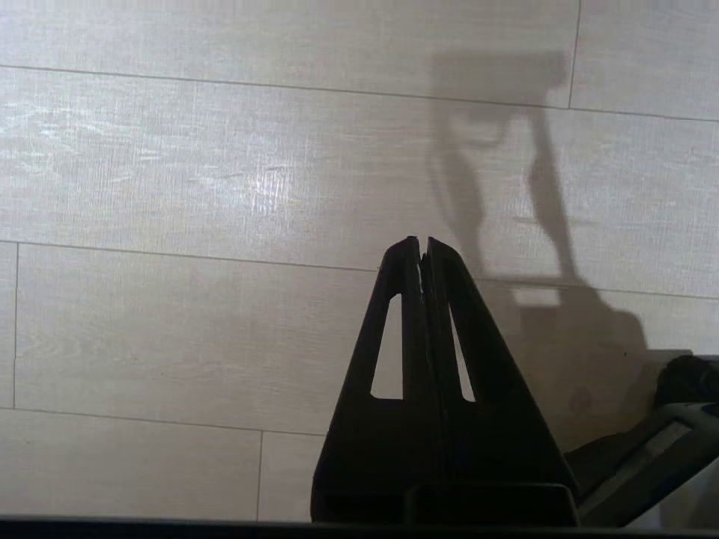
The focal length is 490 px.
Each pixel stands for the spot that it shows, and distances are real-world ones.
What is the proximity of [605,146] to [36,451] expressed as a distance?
0.756 meters

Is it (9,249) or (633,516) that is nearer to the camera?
(633,516)

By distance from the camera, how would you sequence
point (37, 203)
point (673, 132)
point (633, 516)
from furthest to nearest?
point (37, 203) → point (673, 132) → point (633, 516)

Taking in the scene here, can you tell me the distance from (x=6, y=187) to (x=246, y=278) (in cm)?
29.7

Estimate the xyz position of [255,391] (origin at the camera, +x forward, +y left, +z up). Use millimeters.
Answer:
(569, 121, -142)

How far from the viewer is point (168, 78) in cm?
55.3

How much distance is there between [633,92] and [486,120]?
0.164 metres

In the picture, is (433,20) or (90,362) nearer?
(433,20)

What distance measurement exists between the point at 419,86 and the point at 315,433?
0.411m

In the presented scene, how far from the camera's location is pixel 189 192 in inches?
22.07

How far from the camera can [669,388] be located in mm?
510

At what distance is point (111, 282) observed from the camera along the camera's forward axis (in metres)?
0.573

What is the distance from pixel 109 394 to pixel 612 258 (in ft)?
1.983

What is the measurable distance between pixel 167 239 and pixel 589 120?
0.494m

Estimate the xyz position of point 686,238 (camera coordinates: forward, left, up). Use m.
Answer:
(0.534, -0.370, 0.035)

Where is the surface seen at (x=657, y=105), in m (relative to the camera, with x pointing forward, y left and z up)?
(0.525, -0.330, 0.181)

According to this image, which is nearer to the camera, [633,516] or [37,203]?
[633,516]

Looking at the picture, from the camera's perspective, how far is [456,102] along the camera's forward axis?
53.8 cm

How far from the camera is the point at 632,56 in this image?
0.522 meters

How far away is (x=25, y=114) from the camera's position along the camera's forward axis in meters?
0.565

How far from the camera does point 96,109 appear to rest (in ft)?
1.838

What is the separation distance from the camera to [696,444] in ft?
1.044

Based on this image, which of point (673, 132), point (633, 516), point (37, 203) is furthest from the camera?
point (37, 203)
